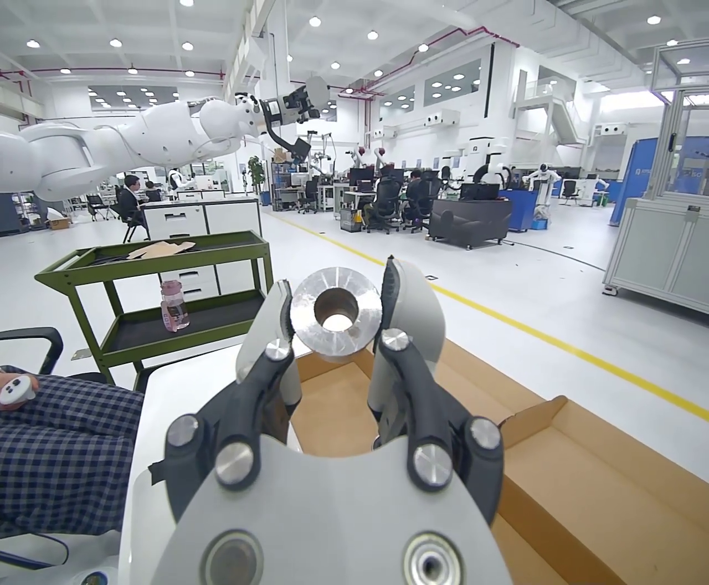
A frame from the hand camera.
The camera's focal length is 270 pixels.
what's the gap in depth from the spot at pixel (528, 494) to the spot at pixel (108, 291) Answer: About 77.9 cm.
What's the camera depth reading for the spot at pixel (152, 217)? Answer: Close to 148.8 cm.
Does the spot at pixel (209, 81) sit beyond the 1000 cm mark from the camera? (Y/N) Answer: N.
depth from camera for the spot at pixel (539, 530) Answer: Depth: 27.6 cm.
Estimate the distance from the camera to the spot at pixel (322, 364). Answer: The depth is 57.3 cm.
Is the spot at pixel (375, 40) out past 270 cm from the camera? (Y/N) Answer: Y.
Estimate how far the spot at pixel (375, 40) lies from the spot at pixel (539, 530) in the physical scene. Answer: Best guess: 665.5 cm.
